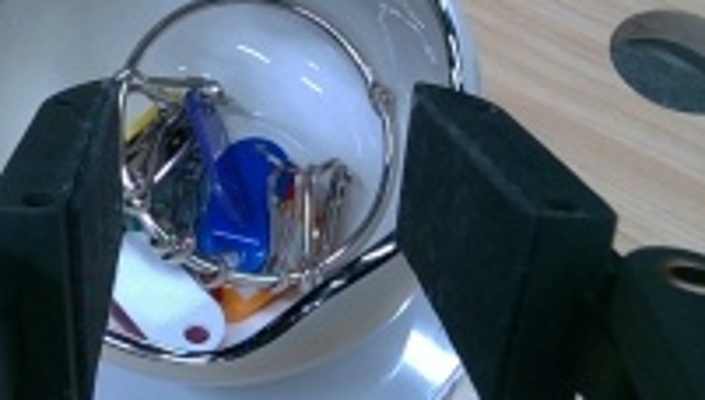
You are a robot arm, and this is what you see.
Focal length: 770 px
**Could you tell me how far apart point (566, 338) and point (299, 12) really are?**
The 3D distance between point (566, 338) and point (299, 12) comes to 16.9 centimeters.

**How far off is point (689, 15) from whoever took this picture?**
Point (689, 15) has a depth from the camera of 32.3 centimeters.

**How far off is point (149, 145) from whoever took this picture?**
The z-distance from the camera to point (149, 145) is 21.9 centimeters.

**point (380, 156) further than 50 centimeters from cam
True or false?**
False

